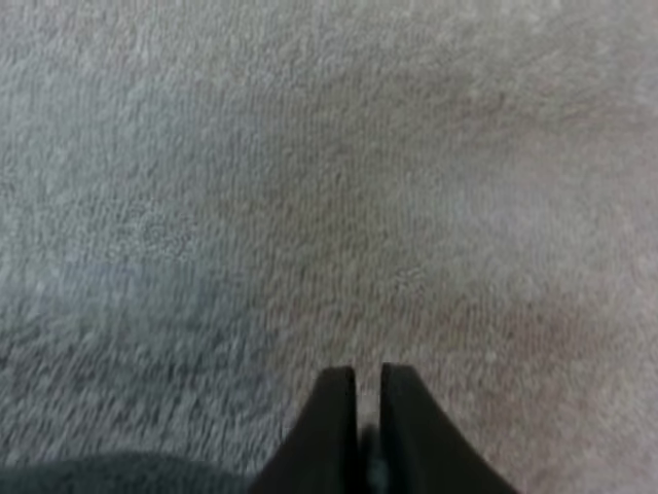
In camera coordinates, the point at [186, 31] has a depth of twenty-four centimetres.
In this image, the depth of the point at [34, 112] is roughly twenty-three centimetres.
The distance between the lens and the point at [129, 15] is twenty-four centimetres.
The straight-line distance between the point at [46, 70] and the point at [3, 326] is nine centimetres.
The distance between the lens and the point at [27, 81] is twenty-three centimetres.
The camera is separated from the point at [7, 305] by twenty-one centimetres.
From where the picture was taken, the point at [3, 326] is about twenty-one centimetres away.
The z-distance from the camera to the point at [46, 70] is twenty-three centimetres.
